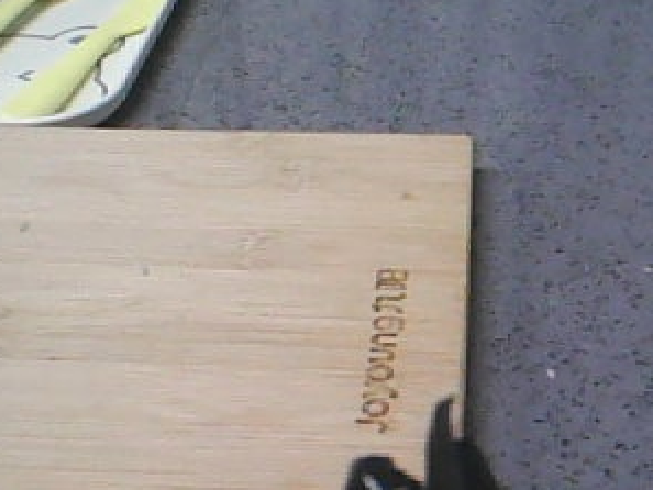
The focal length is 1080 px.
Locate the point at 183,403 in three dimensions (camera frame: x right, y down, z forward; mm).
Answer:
(-39, 44, 303)

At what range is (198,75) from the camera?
49.0 centimetres

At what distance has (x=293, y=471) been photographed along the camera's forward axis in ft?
0.919

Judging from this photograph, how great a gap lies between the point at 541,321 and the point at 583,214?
0.063 metres

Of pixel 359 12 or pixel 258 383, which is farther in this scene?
pixel 359 12

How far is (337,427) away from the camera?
0.291 metres

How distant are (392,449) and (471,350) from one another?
2.47 inches

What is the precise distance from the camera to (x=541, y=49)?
1.628ft

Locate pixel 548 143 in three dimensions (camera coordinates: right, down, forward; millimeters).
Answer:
(89, -41, 430)

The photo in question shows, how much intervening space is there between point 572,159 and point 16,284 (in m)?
0.211

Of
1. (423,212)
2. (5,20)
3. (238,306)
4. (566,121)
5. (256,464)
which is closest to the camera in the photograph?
(256,464)

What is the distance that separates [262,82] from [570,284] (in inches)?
7.37

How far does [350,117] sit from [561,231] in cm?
11.5

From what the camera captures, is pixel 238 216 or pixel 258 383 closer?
pixel 258 383

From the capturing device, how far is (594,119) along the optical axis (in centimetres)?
44.4

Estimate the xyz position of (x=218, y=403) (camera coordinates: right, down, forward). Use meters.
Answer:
(-0.030, 0.044, 0.302)

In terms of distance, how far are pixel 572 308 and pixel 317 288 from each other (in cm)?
8.4

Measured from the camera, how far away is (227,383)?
308mm

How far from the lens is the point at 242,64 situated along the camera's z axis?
0.498 metres

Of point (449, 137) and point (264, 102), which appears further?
point (264, 102)

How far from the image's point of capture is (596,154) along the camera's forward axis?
42.2cm

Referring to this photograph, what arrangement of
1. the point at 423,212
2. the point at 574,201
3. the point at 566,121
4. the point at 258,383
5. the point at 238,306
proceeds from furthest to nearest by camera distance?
the point at 566,121 > the point at 574,201 > the point at 423,212 > the point at 238,306 > the point at 258,383

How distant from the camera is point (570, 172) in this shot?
0.413 meters
